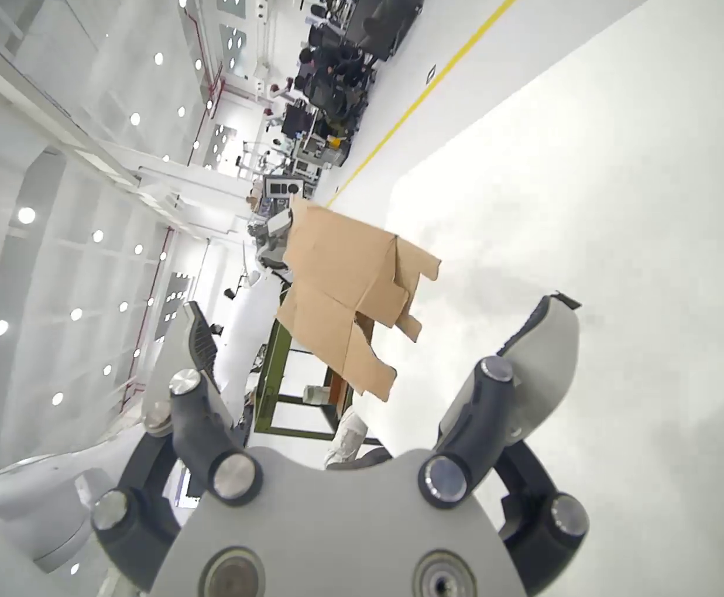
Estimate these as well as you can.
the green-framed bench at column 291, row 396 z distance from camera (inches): 46.9
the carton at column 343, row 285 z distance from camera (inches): 10.7
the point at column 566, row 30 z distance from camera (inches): 38.4
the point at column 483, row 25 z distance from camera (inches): 58.9
